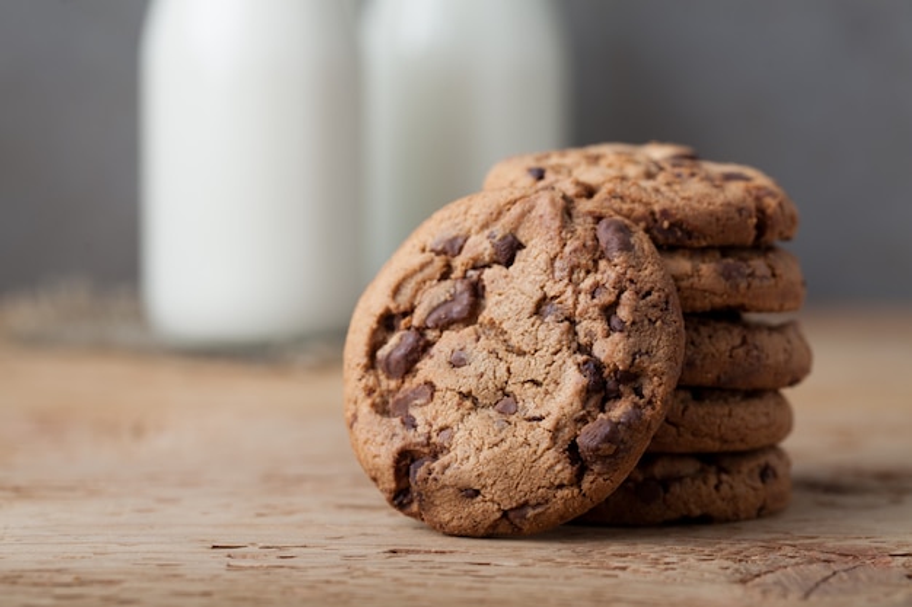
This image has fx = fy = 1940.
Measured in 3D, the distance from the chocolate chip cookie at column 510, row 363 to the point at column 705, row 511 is 5 centimeters.
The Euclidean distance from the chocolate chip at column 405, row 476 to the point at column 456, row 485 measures 1 centimeter.
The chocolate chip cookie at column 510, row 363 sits 33 centimeters from the camera.
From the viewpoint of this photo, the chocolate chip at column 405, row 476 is 34 centimeters away.
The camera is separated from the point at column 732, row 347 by 35 centimeters.
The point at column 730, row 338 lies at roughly 35 centimeters from the camera.
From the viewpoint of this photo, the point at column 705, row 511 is 35 centimeters away.
